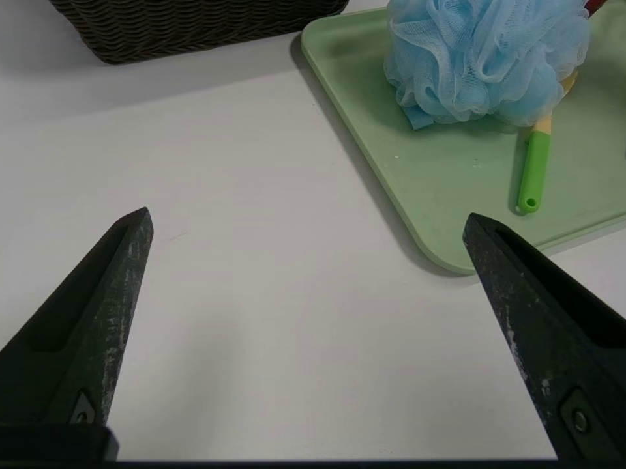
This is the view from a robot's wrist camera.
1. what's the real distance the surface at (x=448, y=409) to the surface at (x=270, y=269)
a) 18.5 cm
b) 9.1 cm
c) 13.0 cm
c) 13.0 cm
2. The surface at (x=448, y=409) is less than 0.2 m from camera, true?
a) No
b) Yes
a) No
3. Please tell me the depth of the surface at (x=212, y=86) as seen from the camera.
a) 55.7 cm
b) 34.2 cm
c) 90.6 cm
b) 34.2 cm
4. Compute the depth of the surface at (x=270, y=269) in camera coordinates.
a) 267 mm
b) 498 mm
a) 267 mm
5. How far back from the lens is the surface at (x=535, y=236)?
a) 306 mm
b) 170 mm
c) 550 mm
a) 306 mm
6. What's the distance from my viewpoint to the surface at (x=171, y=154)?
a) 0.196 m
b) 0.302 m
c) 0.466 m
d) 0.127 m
b) 0.302 m
